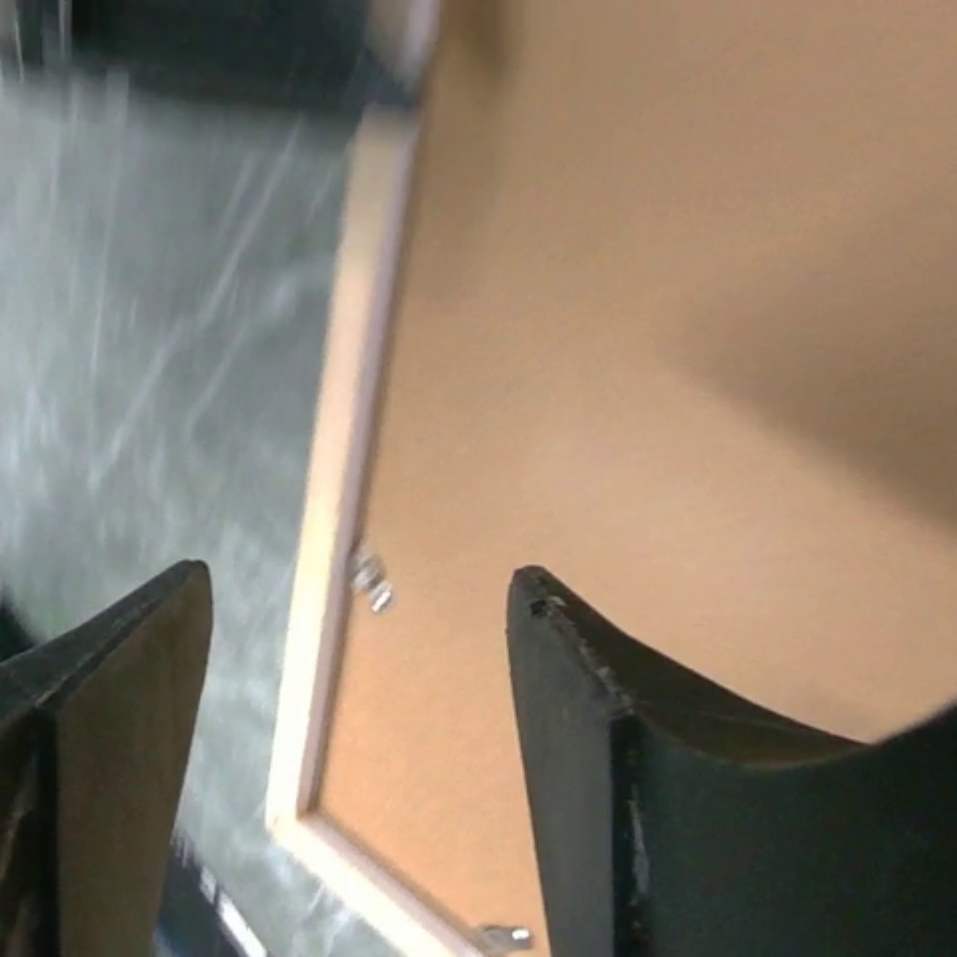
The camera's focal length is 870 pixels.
1. Which way is the brown board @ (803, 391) from the fingertips, left or right, and how far?
A. left: 0.093 m
B. right: 0.093 m
B. right: 0.093 m
2. In the approach direction, what's the distance between the fingertips and the brown board?
A. 0.051 m
B. 0.025 m
C. 0.012 m
A. 0.051 m
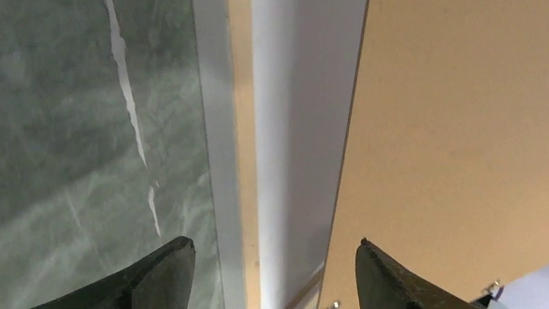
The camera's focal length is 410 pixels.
3. Which way is the brown board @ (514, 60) from the fingertips, left or right, and how far?
A. left: 0.124 m
B. right: 0.124 m
B. right: 0.124 m
4. In the approach direction, what's the distance between the fingertips and the brown board?
A. 0.232 m
B. 0.110 m
B. 0.110 m
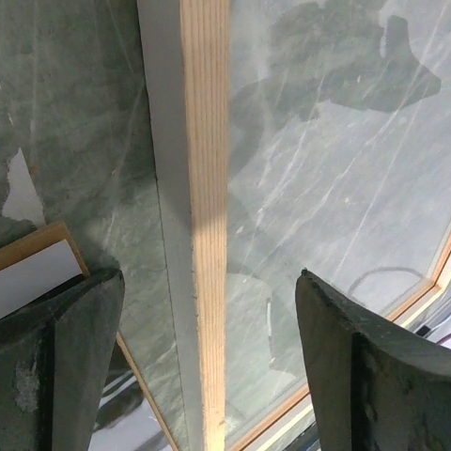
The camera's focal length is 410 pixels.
5. Which way is the pane @ (377, 82) from the fingertips, left or right, and how far?
A. left: 0.079 m
B. right: 0.079 m
B. right: 0.079 m
6. In the approach direction, what's the distance between the fingertips and the pane @ (377, 82)?
A. 0.045 m
B. 0.097 m
C. 0.021 m
B. 0.097 m
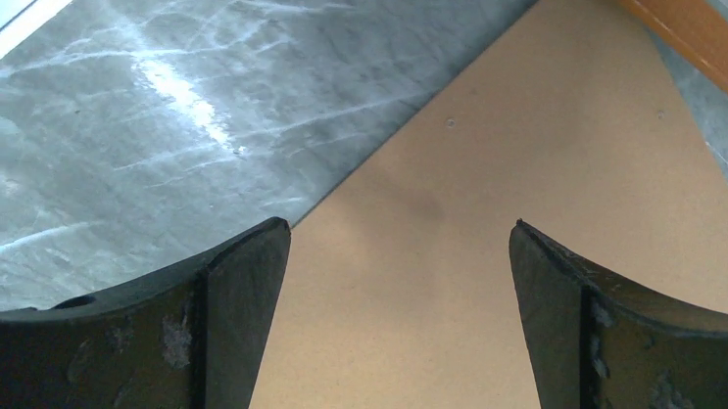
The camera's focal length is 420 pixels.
7. Which way is the brown board @ (555, 142) from the fingertips, left or right, and how far?
A. right: 0.077 m
B. left: 0.077 m
A. right: 0.077 m
8. In the approach direction, what's the distance between the fingertips and the brown board @ (555, 142)?
A. 0.069 m
B. 0.046 m
A. 0.069 m
